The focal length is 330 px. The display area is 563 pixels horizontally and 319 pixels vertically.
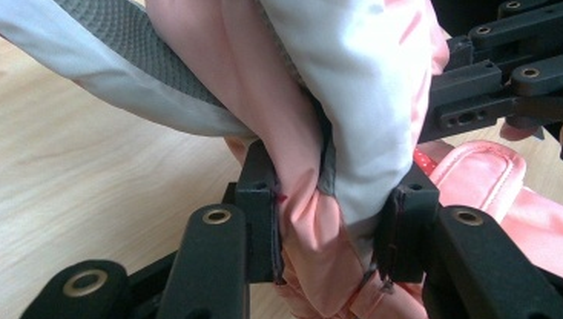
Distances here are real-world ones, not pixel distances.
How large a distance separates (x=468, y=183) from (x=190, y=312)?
8.2 centimetres

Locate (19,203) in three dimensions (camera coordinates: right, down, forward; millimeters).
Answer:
(-141, 23, 183)

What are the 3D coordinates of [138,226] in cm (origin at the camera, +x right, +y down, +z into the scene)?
(-8.3, 3.9, 19.7)

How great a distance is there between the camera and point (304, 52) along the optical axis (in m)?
0.07

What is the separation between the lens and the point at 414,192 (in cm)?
7.6

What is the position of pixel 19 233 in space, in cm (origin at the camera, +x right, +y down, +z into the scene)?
(-13.6, 3.9, 17.7)

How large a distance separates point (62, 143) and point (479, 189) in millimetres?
217

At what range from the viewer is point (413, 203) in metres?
0.08

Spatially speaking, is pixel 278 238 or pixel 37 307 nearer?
pixel 37 307

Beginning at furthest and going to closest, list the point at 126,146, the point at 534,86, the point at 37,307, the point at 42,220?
the point at 126,146 → the point at 42,220 → the point at 534,86 → the point at 37,307

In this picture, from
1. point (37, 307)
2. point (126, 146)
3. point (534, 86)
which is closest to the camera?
point (37, 307)

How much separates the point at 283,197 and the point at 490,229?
47mm

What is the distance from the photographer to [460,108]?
11.3 cm

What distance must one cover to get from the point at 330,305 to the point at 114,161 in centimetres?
16.5

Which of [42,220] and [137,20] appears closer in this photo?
[137,20]

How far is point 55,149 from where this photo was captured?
0.20 metres

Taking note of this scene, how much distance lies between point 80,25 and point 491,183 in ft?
0.38

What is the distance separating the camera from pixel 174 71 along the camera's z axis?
0.09 metres

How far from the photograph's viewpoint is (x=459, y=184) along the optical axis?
9.5cm

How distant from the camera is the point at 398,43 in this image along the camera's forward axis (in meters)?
0.07

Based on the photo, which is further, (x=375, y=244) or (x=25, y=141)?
(x=25, y=141)

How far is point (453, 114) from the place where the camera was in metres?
0.11
